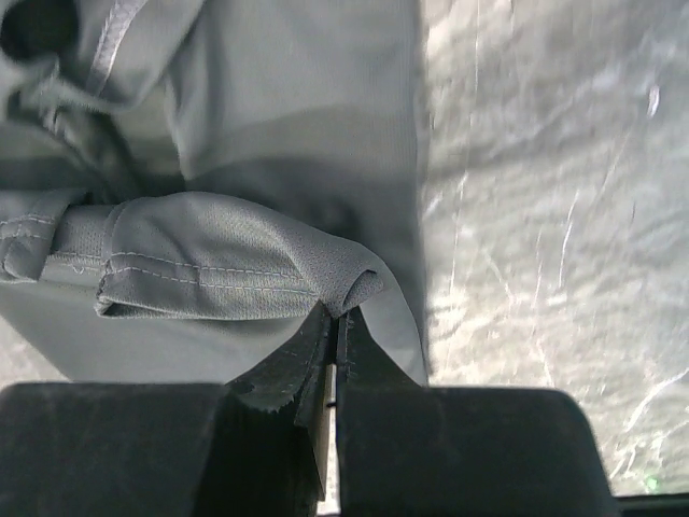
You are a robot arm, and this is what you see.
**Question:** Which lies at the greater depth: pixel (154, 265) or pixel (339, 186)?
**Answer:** pixel (339, 186)

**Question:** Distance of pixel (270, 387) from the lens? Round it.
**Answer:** 8cm

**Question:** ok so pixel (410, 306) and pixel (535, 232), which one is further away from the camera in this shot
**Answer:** pixel (410, 306)

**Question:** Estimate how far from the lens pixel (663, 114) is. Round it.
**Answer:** 15cm

